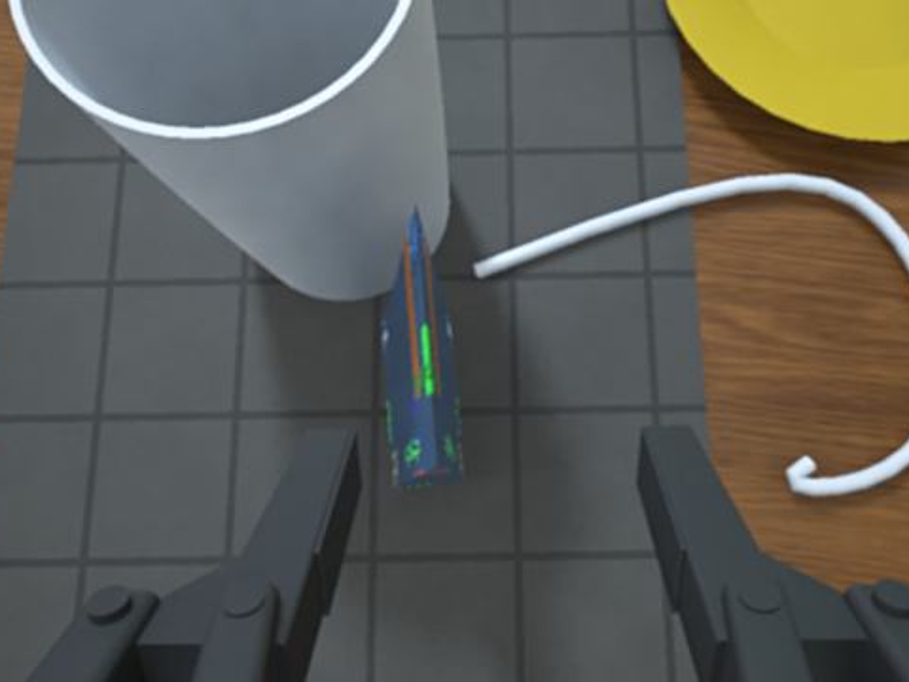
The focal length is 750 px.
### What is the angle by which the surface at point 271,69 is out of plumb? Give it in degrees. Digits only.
2

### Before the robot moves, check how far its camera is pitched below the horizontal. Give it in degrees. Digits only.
77

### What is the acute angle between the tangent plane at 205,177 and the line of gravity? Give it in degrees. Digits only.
1

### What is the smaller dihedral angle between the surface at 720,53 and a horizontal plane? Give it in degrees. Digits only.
13

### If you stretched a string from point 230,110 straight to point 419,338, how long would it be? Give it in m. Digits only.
0.14

